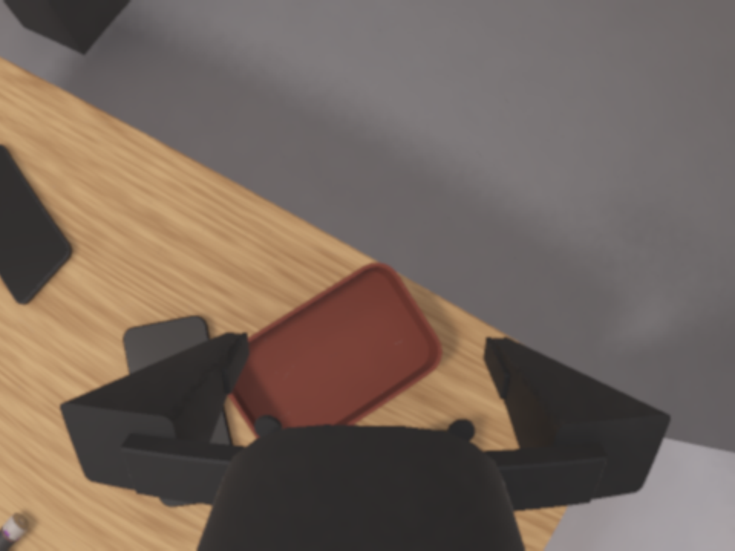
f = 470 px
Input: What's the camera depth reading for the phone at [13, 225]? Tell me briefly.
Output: Close to 12.5 inches.
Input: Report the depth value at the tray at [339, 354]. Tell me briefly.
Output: Around 13.7 inches.
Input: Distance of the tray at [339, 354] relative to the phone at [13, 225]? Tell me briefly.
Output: ~11.8 inches
